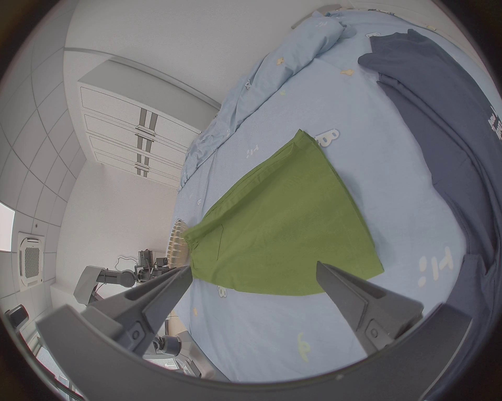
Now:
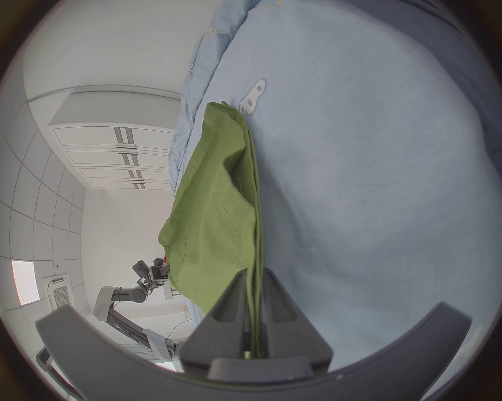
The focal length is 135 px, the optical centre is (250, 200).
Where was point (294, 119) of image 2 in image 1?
[357, 161]
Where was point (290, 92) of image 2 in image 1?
[356, 146]
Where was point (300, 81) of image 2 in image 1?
[362, 143]
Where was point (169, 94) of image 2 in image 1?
[201, 96]
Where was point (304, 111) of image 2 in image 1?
[363, 158]
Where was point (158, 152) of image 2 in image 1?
[174, 146]
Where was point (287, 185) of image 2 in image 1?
[351, 190]
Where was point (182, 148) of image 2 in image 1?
[211, 149]
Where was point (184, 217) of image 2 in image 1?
[235, 205]
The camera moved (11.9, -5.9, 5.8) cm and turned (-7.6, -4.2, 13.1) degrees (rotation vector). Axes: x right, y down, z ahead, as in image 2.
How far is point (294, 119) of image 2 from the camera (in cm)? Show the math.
In image 1: (357, 161)
Lens distortion: too large to triangulate
Estimated depth ≈ 8.3 cm
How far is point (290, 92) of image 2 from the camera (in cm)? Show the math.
In image 1: (356, 146)
Lens distortion: too large to triangulate
Estimated depth ≈ 8.4 cm
